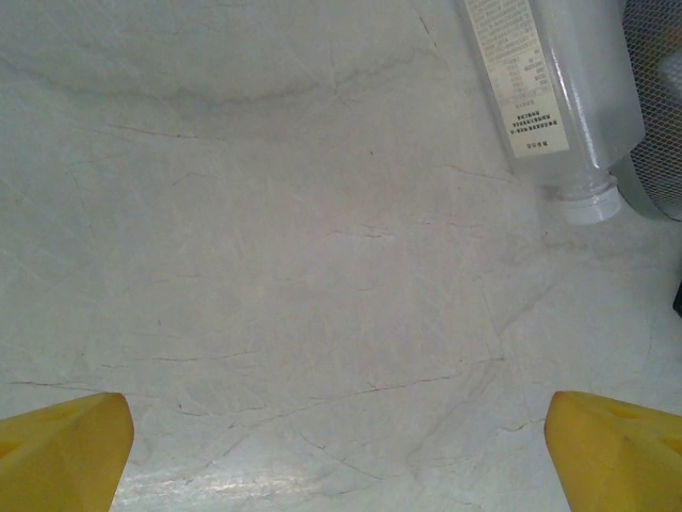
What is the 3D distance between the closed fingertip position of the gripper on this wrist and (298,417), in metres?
0.114

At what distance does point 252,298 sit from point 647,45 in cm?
29.0

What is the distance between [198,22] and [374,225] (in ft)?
0.383

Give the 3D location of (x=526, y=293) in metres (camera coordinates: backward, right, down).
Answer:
(-0.272, 0.125, 0.024)

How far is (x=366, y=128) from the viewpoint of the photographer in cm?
20.6

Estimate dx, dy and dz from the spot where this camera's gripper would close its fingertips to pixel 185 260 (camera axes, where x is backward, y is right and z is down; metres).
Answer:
(-0.076, -0.061, -0.034)

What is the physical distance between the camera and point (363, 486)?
0.218 meters

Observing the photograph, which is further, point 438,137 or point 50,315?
point 438,137

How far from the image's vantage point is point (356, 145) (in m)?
0.204

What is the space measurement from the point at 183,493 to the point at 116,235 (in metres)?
0.110

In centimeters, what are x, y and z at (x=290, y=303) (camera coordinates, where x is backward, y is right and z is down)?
(-19.2, -2.0, 2.1)

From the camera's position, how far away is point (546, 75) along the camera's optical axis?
20.3 cm

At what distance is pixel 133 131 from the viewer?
15.7 cm

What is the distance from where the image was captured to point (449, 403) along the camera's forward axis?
244mm

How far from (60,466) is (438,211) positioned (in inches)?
7.90

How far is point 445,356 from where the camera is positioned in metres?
0.240

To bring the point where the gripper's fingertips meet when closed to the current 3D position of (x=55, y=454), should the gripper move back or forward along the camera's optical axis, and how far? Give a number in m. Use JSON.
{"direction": "back", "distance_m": 0.024}

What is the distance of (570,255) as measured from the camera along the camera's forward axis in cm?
29.2

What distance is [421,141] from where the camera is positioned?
223mm

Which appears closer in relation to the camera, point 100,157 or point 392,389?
point 100,157

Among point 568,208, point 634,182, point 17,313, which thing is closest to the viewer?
point 17,313

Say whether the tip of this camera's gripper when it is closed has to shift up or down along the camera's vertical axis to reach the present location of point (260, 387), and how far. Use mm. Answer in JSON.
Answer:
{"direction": "down", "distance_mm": 23}

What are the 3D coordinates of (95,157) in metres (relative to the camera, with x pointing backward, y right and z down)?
(-0.151, -0.087, -0.036)

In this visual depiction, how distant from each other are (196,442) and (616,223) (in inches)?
12.83

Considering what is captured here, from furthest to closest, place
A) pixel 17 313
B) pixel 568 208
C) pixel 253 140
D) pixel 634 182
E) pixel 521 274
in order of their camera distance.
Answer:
pixel 634 182 → pixel 521 274 → pixel 568 208 → pixel 253 140 → pixel 17 313

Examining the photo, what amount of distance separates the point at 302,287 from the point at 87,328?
87 millimetres
